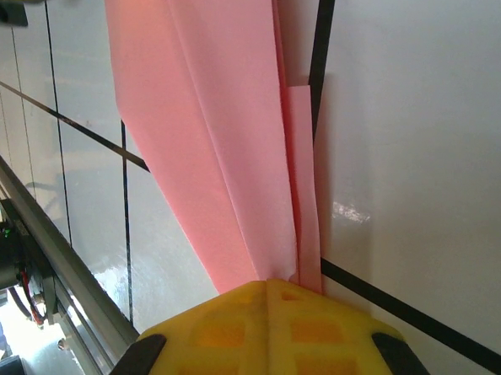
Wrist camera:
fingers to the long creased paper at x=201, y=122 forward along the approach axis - 3.1 centimetres
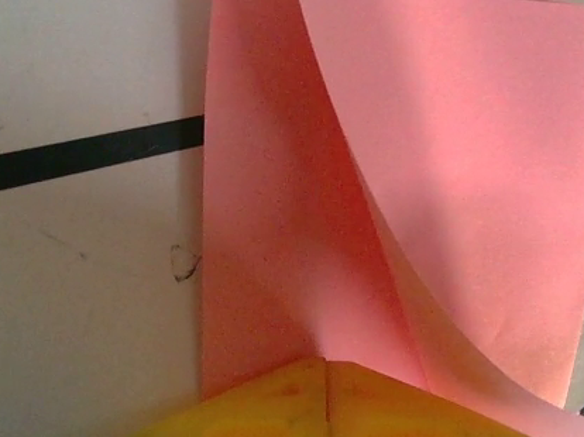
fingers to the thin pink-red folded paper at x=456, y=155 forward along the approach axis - 2.5 centimetres
